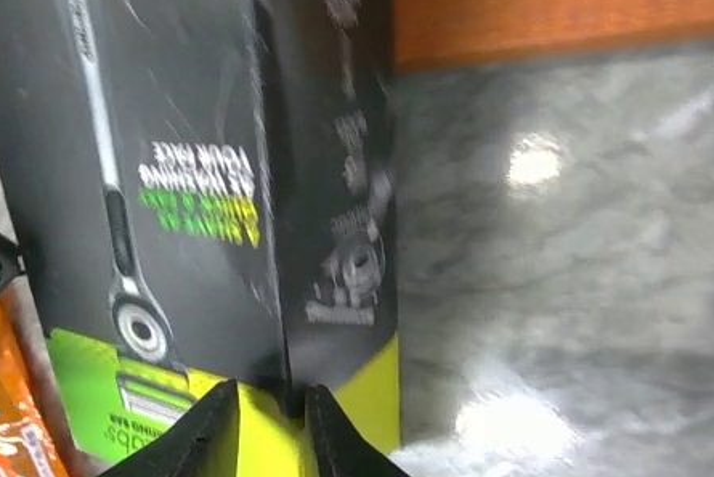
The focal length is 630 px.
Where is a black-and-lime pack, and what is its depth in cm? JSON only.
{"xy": [188, 114], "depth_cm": 13.0}
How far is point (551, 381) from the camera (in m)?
0.171
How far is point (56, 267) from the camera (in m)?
0.178
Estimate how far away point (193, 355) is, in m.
0.161
